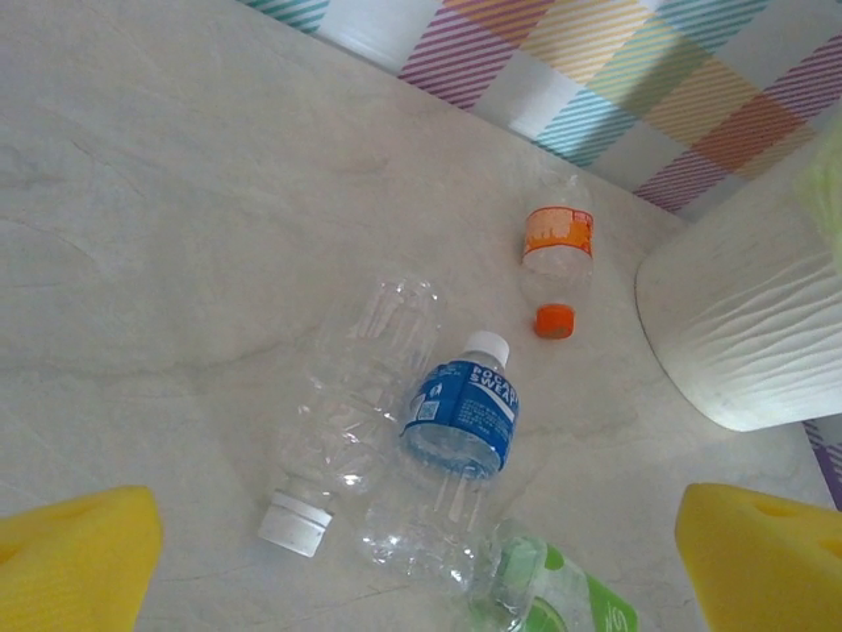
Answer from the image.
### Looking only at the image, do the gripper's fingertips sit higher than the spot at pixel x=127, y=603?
Yes.

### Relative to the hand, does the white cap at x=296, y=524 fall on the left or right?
Left.

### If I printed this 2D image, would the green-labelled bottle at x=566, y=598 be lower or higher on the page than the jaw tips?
Lower.

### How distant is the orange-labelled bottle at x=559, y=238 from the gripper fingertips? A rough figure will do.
0.38 meters.

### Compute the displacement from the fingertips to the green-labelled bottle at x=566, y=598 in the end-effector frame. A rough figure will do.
0.08 meters right, then 0.18 meters down, then 0.11 meters forward.

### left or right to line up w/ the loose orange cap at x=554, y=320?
Right.

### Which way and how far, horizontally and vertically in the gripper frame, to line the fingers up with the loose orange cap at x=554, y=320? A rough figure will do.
0.11 meters right, then 0.11 meters down.

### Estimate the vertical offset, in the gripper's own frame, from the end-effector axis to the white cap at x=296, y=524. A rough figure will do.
0.12 meters down.

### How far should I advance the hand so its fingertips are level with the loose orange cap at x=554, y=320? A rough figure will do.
0.31 meters.

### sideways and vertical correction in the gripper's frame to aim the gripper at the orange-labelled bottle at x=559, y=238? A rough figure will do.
0.12 meters right, then 0.06 meters down.

